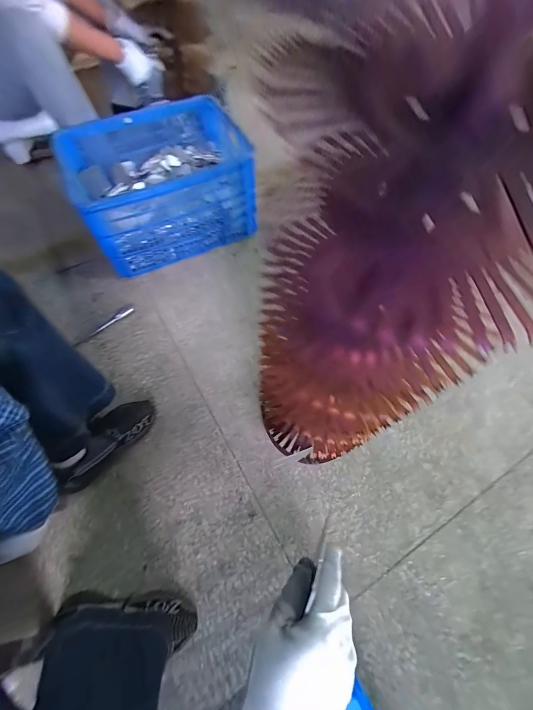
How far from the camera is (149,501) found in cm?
64.6

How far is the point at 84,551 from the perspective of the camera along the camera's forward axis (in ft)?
1.972

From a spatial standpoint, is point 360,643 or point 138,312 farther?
point 138,312

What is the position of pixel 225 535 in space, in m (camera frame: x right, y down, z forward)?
(-0.084, 0.374, 0.618)

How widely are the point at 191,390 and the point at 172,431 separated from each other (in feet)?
0.351

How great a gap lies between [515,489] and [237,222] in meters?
0.995

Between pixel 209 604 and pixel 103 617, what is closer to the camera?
pixel 103 617

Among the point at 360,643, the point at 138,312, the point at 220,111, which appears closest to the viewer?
the point at 360,643

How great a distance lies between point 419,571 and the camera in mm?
595

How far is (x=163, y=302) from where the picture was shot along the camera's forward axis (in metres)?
0.859

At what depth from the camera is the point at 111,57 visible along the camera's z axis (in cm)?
90.7

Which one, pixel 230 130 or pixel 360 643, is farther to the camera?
pixel 230 130

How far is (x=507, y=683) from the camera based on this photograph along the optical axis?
523 mm

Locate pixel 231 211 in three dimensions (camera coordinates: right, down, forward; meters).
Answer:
(-0.105, -0.426, 0.888)

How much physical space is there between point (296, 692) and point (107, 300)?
0.901 m

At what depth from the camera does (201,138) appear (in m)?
1.024

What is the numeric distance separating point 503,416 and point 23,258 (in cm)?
144.2

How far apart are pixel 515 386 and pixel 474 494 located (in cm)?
31.2

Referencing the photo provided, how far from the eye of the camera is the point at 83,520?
626mm

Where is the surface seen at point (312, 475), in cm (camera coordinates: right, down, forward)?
(10.4, 27.2, 67.2)

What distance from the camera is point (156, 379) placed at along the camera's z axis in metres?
0.770

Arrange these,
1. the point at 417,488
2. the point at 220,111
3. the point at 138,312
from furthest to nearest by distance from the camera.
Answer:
1. the point at 220,111
2. the point at 138,312
3. the point at 417,488

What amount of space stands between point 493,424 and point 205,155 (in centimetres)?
112.3
